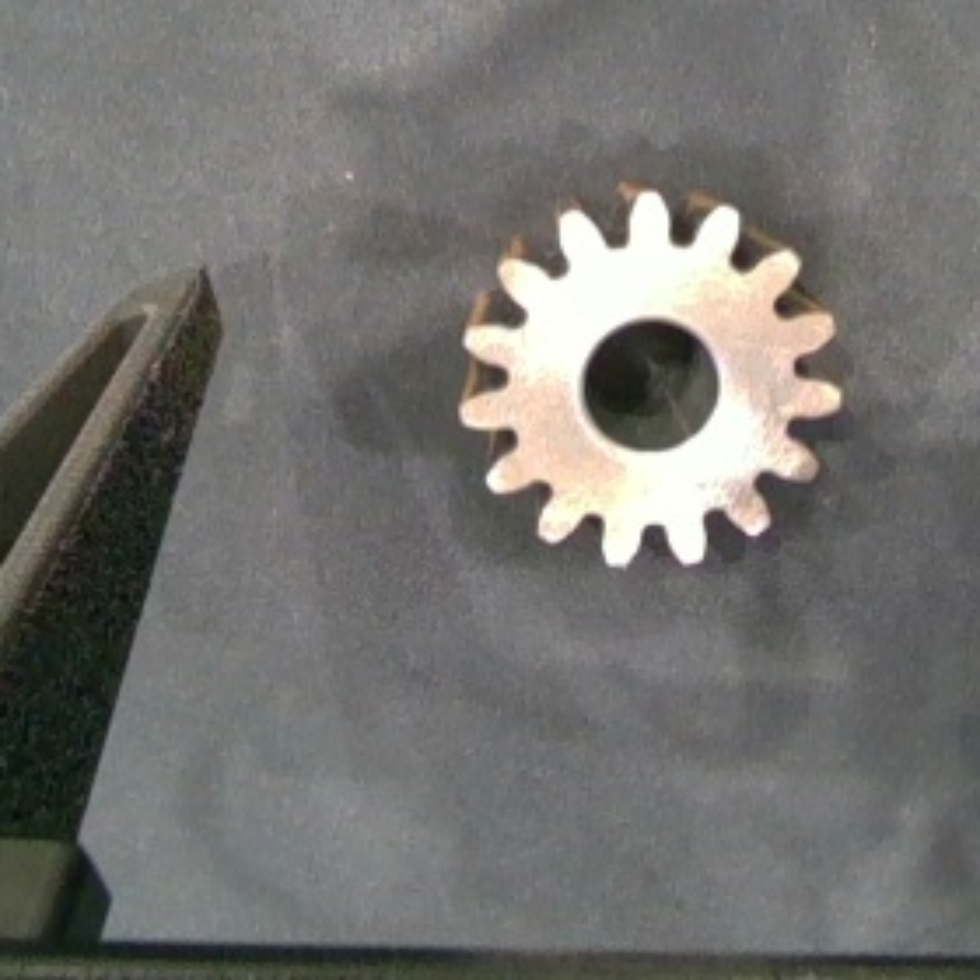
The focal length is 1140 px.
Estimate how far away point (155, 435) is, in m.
0.11
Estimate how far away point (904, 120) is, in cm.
14.3
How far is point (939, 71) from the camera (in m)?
0.14
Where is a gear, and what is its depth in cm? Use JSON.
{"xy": [638, 397], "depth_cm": 14.0}
